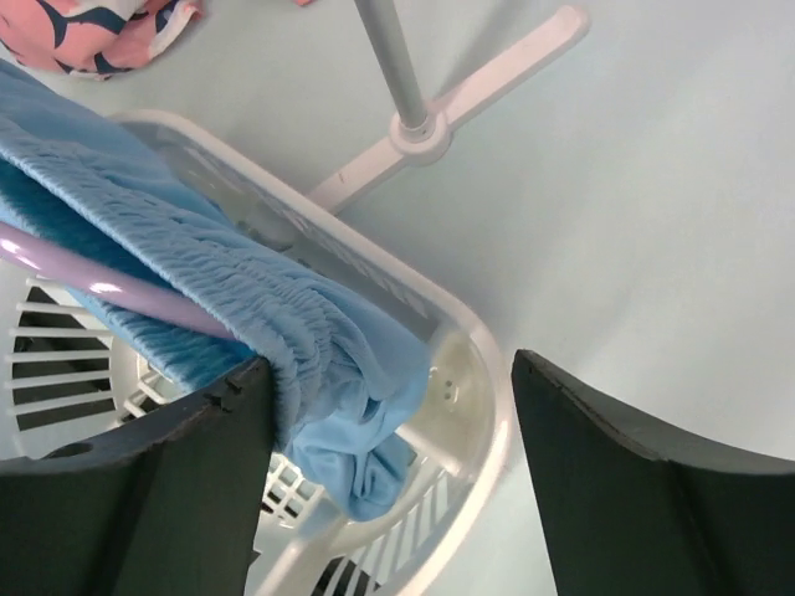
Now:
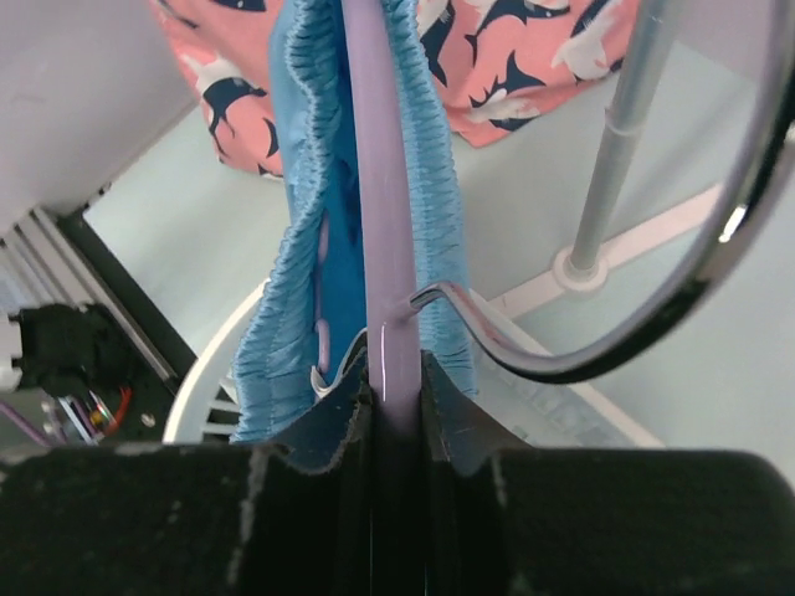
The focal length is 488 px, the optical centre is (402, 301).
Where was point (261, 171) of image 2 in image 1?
[64, 68]
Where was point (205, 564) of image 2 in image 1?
on the gripper
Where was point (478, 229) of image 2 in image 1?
[313, 102]
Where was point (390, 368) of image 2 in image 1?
moved
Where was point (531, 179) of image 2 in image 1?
[364, 35]
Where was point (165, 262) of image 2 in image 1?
out of view
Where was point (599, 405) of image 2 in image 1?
[388, 265]
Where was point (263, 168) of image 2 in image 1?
[63, 63]
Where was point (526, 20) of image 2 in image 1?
out of view
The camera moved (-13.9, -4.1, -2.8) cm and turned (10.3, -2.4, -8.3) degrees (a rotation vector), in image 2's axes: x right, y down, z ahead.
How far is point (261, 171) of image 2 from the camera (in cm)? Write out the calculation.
Match in image 1: (64, 68)
Lens distortion: small
With the camera's turn undone = (64, 68) rotated by (-10.3, 2.4, 8.3) degrees = (143, 133)
Parallax in x = 143 - 261 = -118 px
Pixels from centre = 143 - 402 = -259 px
Depth = (focal length * move right - pixels from centre * move ahead) / parallax = (488 * (-13.9) - (-259) * (-2.8)) / (-118) = (-6783.2 - 725.2) / (-118) = -7508.4 / (-118) = 63.6 cm
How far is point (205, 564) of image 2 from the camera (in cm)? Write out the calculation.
Match in image 1: it moves with the camera, so can't triangulate
Depth by eye: about 3.0 cm
